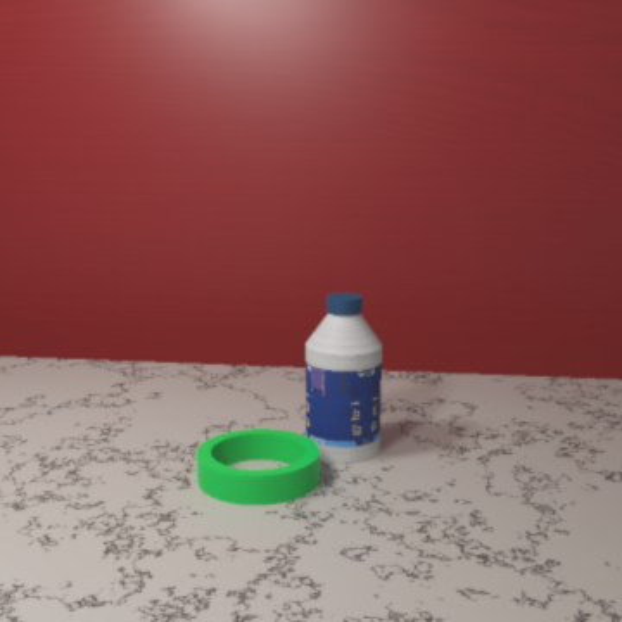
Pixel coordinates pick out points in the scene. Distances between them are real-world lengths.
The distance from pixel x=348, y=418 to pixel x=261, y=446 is 7.8 cm.
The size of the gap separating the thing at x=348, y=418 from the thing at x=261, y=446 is 1.2 cm.
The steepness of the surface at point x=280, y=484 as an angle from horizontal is 90 degrees.
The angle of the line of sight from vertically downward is 77 degrees.
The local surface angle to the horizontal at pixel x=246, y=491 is 90 degrees.
